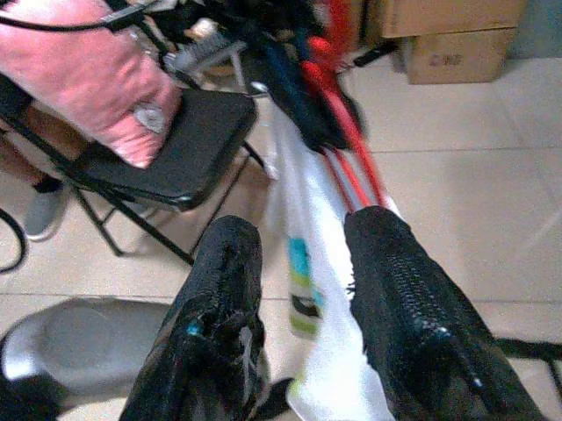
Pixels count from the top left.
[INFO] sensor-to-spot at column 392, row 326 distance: 6.2 cm
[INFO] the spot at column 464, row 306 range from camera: 6.4 cm
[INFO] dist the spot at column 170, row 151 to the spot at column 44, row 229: 69.0 cm
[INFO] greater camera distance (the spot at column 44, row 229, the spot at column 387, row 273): The spot at column 44, row 229
